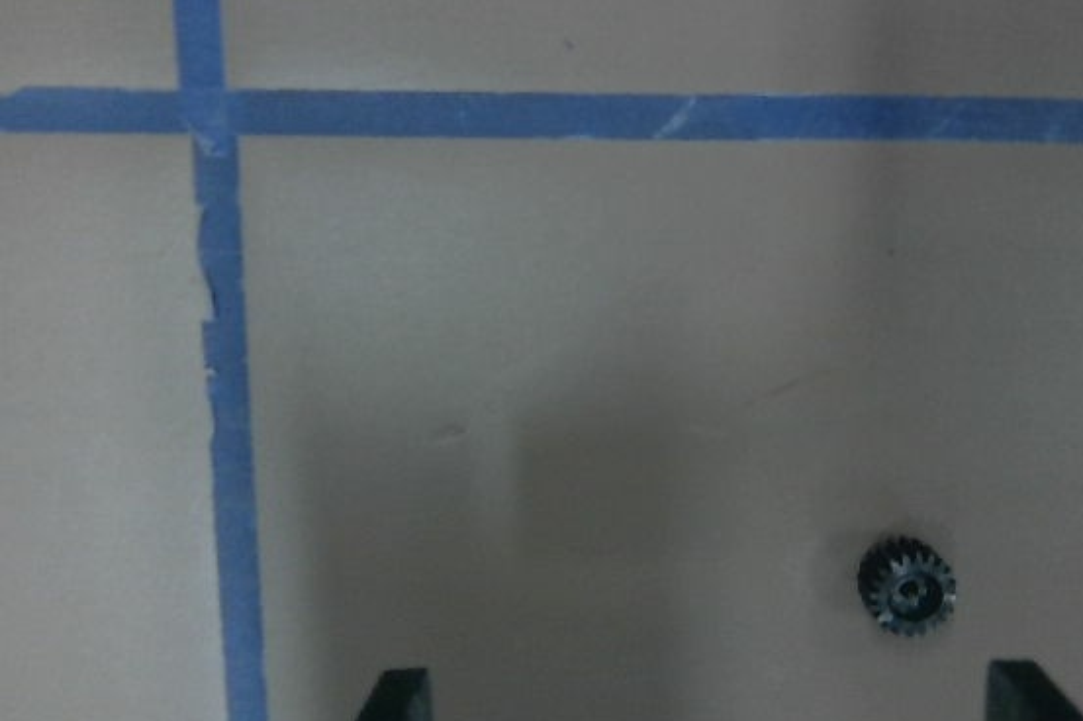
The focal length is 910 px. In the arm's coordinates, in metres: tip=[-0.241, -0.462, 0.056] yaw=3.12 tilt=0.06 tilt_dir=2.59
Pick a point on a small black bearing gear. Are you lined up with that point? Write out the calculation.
Small black bearing gear: at (907, 584)
Going straight down, the gripper lands at: (671, 556)
Gap right in the image ≈ 0.057 m
Gap up in the image ≈ -0.008 m
Image right, in the arm's axes = (cos(yaw), sin(yaw)) = (cos(3.12), sin(3.12)) = (-1.000, 0.022)
Image up, in the arm's axes = (-sin(yaw), cos(yaw)) = (-0.022, -1.000)
Move = gap right · image right + gap up · image up = 0.057 · (-1.000, 0.022) + (-0.008) · (-0.022, -1.000) = (-0.057, 0.009) m
Goal = tip + move = (-0.241, -0.462) + (-0.057, 0.009) = (-0.298, -0.453) m
Distance to move = √((-0.057)² + 0.009²) = 0.058 m
Lined up (within 0.02 m)? 0.058 ≥ 0.02, so no
